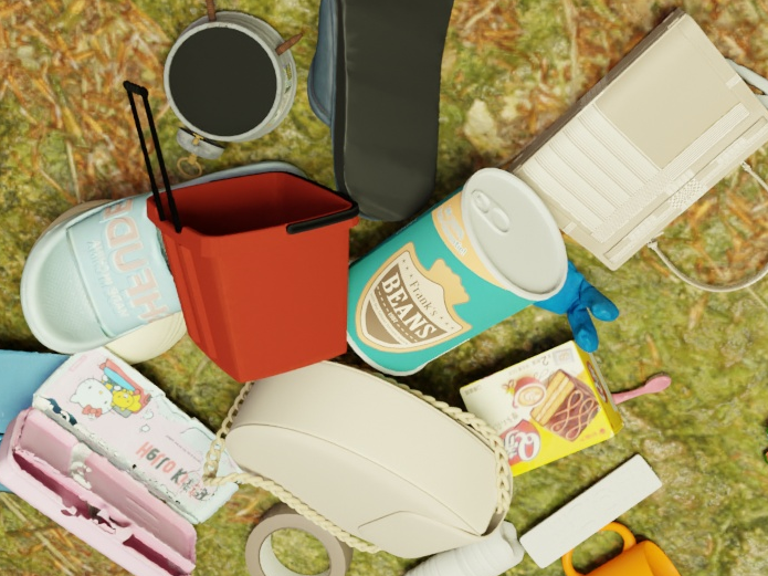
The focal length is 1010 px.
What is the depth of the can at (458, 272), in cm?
73.7
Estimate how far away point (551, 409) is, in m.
0.794
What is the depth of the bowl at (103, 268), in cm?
86.3
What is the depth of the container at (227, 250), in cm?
71.1
